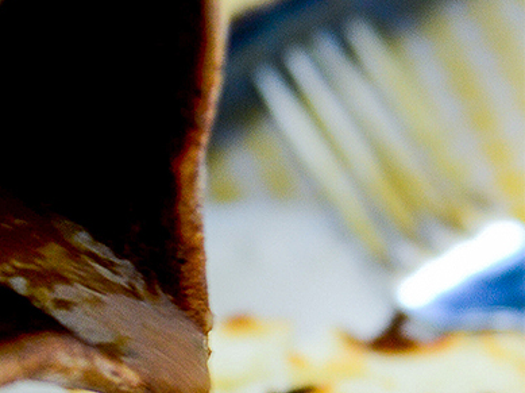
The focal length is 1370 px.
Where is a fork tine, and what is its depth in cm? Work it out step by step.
Pixel: (348, 139)
Edges: (289, 50), (410, 237)
Size in the image = sqrt((410 - 289)^2 + (237 - 50)^2) = 223 px
Real size: about 4.6 cm
Distance from the camera = focal length * real size / size in the image = 1370 * 4.6 / 223 = 28.3 cm
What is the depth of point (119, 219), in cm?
16.4
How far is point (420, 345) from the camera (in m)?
0.226
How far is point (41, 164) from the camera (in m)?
0.166
